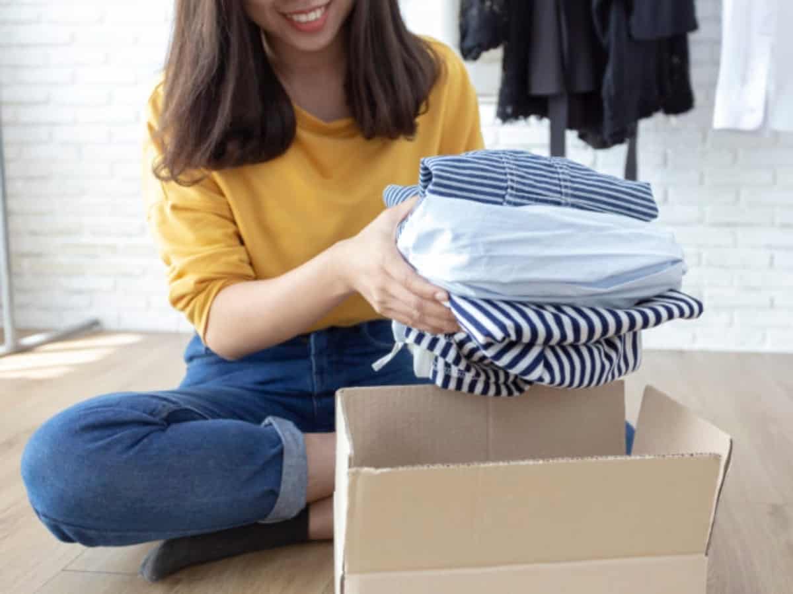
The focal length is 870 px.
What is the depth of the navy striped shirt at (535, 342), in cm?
69.2
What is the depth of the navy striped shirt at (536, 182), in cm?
73.7
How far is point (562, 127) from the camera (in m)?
1.77
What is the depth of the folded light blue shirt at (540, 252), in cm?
67.2
